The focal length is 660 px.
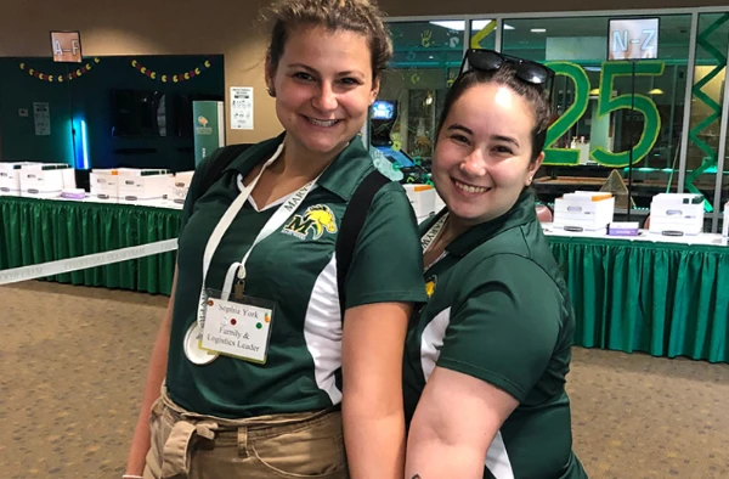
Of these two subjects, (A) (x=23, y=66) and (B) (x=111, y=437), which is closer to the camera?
(B) (x=111, y=437)

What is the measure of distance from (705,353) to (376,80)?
3425 millimetres

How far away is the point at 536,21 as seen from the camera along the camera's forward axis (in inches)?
222

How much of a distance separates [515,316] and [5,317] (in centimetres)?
441

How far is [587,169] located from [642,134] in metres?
0.52

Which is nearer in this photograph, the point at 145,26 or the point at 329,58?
the point at 329,58

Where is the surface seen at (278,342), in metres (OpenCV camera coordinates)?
(-0.12, 0.15, 0.95)

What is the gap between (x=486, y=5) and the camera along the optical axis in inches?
222

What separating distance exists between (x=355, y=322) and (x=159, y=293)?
4.29 metres

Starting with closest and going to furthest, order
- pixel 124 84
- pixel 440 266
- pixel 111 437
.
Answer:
1. pixel 440 266
2. pixel 111 437
3. pixel 124 84

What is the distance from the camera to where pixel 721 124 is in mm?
5160

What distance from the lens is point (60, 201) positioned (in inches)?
196

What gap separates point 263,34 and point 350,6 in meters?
0.16

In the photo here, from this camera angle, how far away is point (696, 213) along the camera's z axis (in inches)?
150

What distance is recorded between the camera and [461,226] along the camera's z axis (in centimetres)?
109

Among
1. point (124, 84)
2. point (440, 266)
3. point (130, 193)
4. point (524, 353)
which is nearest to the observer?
point (524, 353)

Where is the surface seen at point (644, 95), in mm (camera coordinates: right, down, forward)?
(2323, -1194, 5477)

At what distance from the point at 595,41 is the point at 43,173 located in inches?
184

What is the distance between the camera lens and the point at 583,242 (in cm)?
379

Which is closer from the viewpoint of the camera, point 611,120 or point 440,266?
point 440,266

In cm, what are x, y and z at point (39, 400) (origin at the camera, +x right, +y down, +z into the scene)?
(-154, 76, 313)

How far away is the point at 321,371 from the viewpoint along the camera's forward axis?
0.94 m

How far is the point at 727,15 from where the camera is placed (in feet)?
16.7
